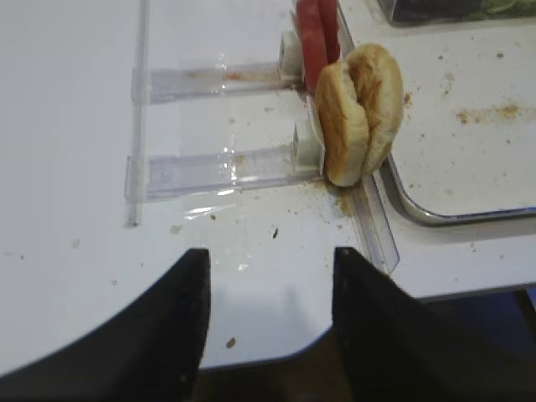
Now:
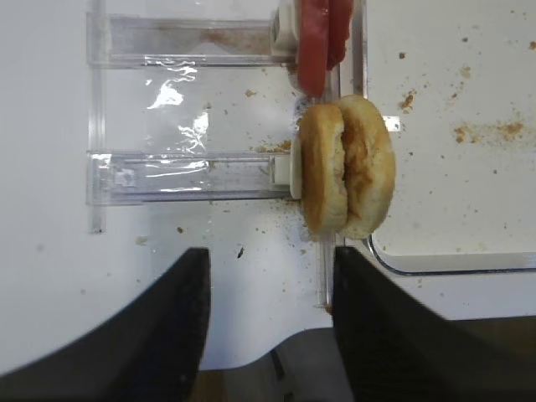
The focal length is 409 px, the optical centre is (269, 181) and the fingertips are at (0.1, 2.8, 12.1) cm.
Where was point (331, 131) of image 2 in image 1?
[338, 68]
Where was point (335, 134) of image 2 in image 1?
[342, 69]
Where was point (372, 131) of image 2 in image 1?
[371, 51]
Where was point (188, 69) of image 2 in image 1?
[214, 98]
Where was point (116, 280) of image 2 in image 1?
[148, 268]
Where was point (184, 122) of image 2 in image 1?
[213, 135]
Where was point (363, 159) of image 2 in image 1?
[370, 77]
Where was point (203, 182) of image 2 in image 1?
[233, 174]
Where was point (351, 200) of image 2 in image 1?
[369, 114]
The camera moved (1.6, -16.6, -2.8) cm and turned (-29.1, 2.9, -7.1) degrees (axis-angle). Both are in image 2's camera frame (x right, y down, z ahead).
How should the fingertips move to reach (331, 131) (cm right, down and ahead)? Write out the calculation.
Match in image 1: (338, 68)
Lens distortion: small
Corrected for the turn = (338, 68) rotated by (29.1, -2.9, 7.1) degrees = (370, -204)
Parallax in y = -204 - 131 = -335 px
Pixels from centre = -204 - 181 = -385 px
Depth = (focal length · move down - pixels from centre · move ahead) / parallax = (409 · (-16.6) - (-385) · (-2.8)) / (-335) = (-6789.4 - 1078) / (-335) = -7867.4 / (-335) = 23.5 cm
Right of the camera = (x - centre x) · depth / focal length = (331 - 269) · 23.5 / 409 = 3.6 cm
Down from the camera = (y - centre y) · depth / focal length = (131 - 181) · 23.5 / 409 = -2.9 cm
From the fingertips = (right, down, depth) - fingertips = (3.6, -2.9, 23.5) - (0.1, 2.8, 12.1) = (3.5, -5.7, 11.4) cm
Between the fingers? no
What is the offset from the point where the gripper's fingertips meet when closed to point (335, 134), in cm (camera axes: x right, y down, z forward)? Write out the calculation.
Match in image 1: (342, 69)
Lens distortion: small
Corrected for the turn = (342, 69) rotated by (29.1, -2.9, 7.1) degrees = (375, -202)
Parallax in y = -202 - 134 = -336 px
Pixels from centre = -202 - 181 = -383 px
Depth = (focal length · move down - pixels from centre · move ahead) / parallax = (409 · (-16.6) - (-383) · (-2.8)) / (-336) = (-6789.4 - 1072.4) / (-336) = -7861.8 / (-336) = 23.4 cm
Right of the camera = (x - centre x) · depth / focal length = (335 - 269) · 23.4 / 409 = 3.8 cm
Down from the camera = (y - centre y) · depth / focal length = (134 - 181) · 23.4 / 409 = -2.7 cm
From the fingertips = (right, down, depth) - fingertips = (3.8, -2.7, 23.4) - (0.1, 2.8, 12.1) = (3.7, -5.5, 11.3) cm
Between the fingers? no
